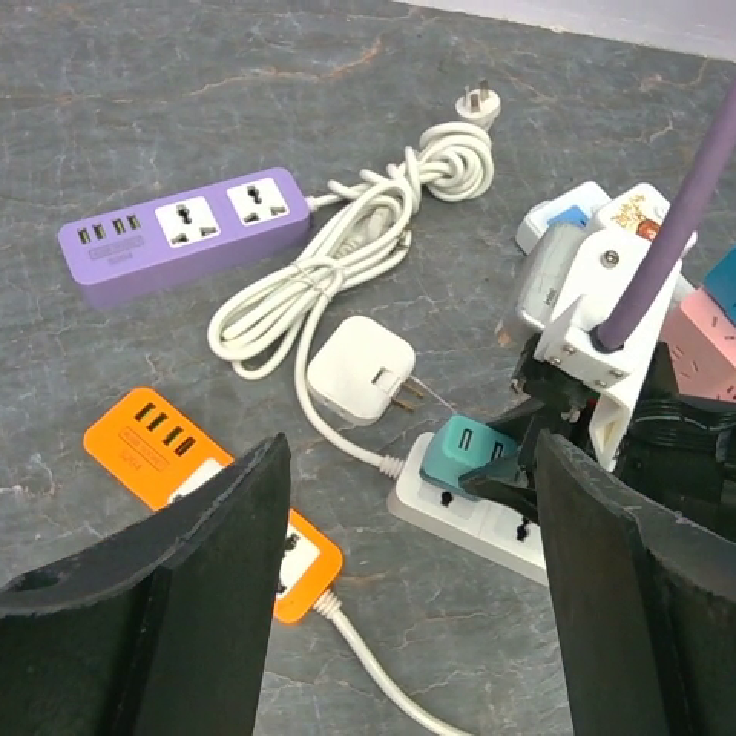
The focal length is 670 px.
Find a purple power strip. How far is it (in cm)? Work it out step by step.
Location: (157, 244)
Endpoints: (71, 271), (302, 197)
Apparent span = √((302 − 71)² + (271 − 197)²) = 243 px
Actual span ≈ 15.5 cm
Distance = focal length × actual span ÷ apparent span = 670 × 15.5 ÷ 243 = 42.7 cm
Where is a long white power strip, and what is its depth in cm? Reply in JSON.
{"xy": [477, 525], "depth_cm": 39.0}
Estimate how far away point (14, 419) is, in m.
0.39
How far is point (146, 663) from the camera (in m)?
0.07
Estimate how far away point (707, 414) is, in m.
0.24
